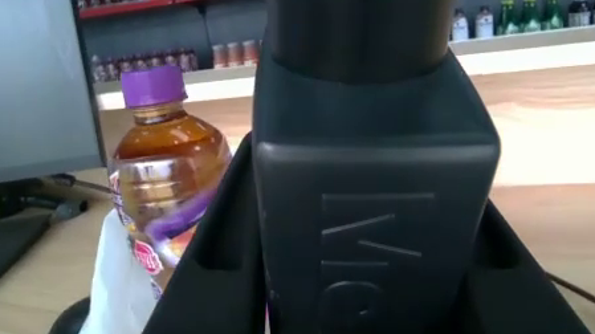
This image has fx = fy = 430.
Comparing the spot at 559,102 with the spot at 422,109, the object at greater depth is the spot at 559,102.
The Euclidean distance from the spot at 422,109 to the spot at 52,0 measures 0.501 m.
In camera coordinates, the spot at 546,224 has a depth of 0.409 m.
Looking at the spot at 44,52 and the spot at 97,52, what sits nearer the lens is the spot at 44,52.
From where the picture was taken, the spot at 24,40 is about 0.456 m away.
